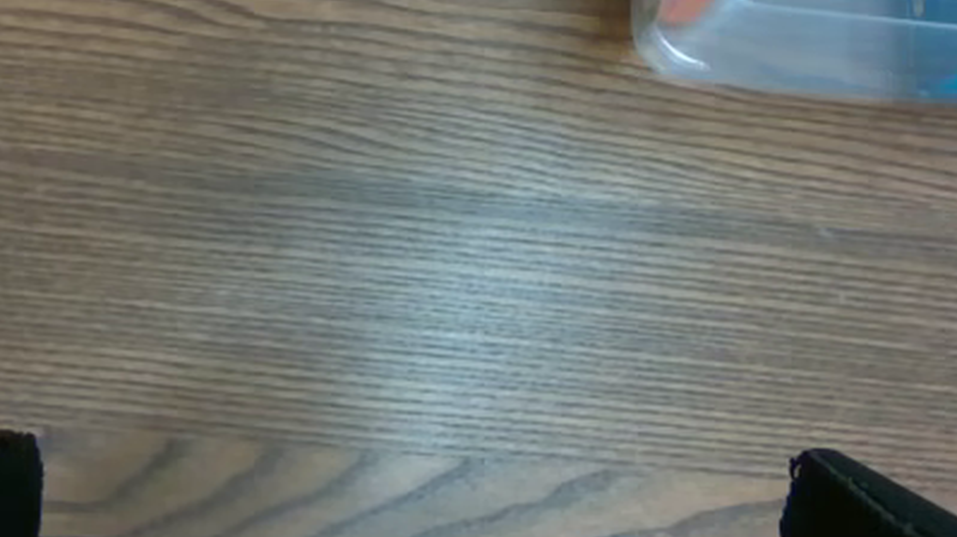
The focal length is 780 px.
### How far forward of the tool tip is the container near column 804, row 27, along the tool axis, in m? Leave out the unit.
0.166

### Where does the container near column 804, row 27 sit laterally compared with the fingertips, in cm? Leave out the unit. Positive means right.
+12.1

